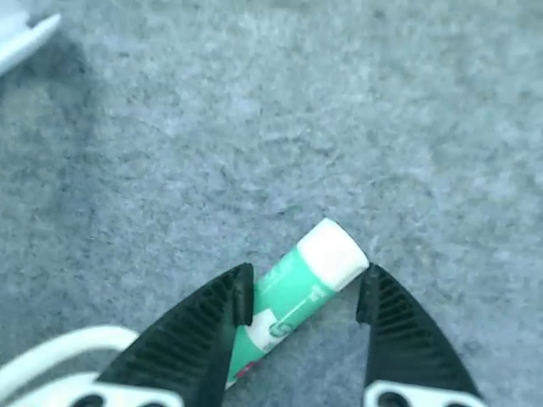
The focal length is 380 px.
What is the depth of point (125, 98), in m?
0.135
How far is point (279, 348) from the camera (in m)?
0.136
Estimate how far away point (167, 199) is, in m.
0.137
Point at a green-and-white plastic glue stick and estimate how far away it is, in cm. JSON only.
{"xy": [293, 300], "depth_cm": 12.1}
